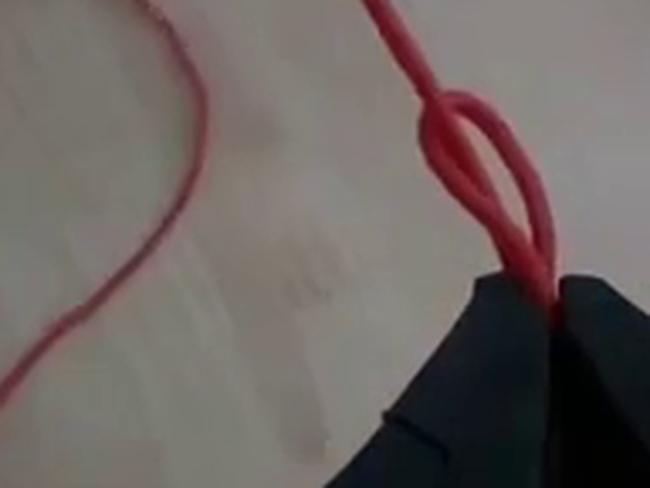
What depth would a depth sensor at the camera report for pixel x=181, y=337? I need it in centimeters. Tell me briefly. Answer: Around 23.4 cm.
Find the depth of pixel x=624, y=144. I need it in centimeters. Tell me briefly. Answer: 30.5 cm, roughly.
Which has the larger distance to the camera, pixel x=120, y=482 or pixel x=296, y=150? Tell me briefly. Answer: That's pixel x=296, y=150.
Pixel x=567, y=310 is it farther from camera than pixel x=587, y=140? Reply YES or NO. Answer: NO
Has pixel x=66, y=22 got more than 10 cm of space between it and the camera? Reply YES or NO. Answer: YES
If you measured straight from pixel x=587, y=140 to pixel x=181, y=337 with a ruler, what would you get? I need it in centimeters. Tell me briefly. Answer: Around 13.0 cm.
